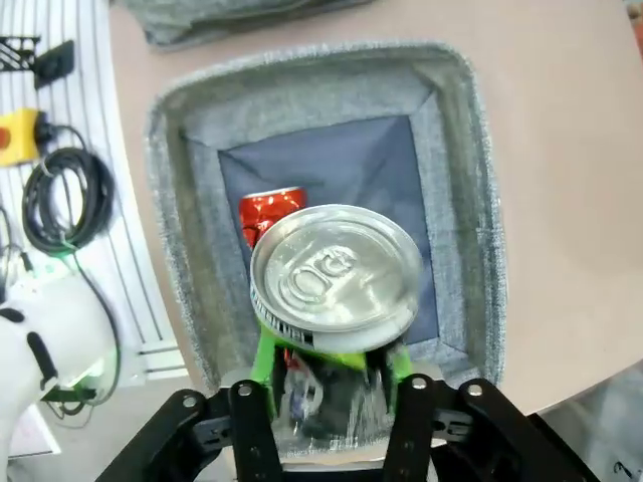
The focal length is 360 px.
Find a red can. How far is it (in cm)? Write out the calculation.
Location: (262, 210)
Edges: (242, 227), (292, 187)
Span in the image = sqrt((292 - 242)^2 + (227 - 187)^2) = 64 px
Physical span ≈ 4.6 cm
Depth = focal length * physical span / span in the image = 360 * 4.6 / 64 = 25.9 cm
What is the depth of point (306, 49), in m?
0.199
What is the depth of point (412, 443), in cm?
7.9
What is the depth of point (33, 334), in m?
0.300
